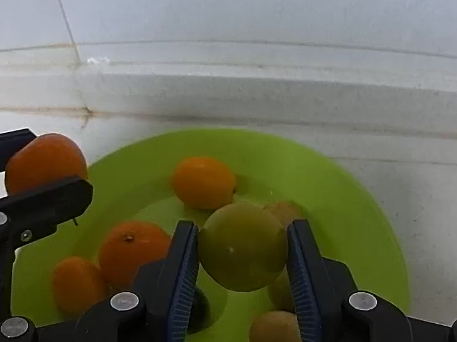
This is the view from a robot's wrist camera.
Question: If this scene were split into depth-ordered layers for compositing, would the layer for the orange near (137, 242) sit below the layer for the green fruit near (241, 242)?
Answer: Yes

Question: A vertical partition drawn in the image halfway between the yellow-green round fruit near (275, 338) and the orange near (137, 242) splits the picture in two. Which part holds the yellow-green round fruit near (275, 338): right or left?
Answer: Right

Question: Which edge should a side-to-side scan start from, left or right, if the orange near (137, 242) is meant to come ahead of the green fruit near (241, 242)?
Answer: Left

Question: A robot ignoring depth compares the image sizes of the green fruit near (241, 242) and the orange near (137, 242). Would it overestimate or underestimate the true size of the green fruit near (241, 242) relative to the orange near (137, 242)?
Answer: Overestimate

